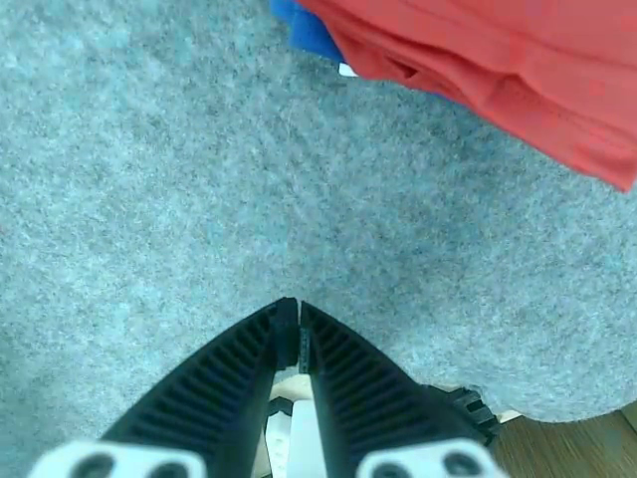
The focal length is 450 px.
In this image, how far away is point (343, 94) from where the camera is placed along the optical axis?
18.8 cm

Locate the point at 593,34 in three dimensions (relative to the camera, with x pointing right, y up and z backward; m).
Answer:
(0.076, 0.059, -0.129)

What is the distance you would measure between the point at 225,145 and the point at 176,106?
0.03 metres

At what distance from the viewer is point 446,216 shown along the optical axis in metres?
0.21

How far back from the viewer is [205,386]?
0.10 m

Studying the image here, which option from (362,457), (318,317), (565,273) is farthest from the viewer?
(565,273)

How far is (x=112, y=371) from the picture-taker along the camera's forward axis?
0.26 m

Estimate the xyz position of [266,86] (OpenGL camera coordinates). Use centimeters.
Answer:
(-2.6, 6.4, -18.8)

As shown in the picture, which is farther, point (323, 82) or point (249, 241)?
point (249, 241)

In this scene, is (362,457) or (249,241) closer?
(362,457)

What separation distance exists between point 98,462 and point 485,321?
0.642 ft

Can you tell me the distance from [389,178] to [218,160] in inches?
3.06

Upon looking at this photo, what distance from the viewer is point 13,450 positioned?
0.29 m

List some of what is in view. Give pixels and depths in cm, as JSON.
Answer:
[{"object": "blue fabric shirt", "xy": [303, 31], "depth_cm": 14.9}, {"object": "red fabric shirt", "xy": [499, 59], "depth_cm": 12.8}]

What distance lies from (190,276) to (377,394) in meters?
0.16

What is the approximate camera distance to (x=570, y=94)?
13.1 centimetres

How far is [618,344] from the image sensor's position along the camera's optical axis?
226mm

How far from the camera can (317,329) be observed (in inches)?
4.73
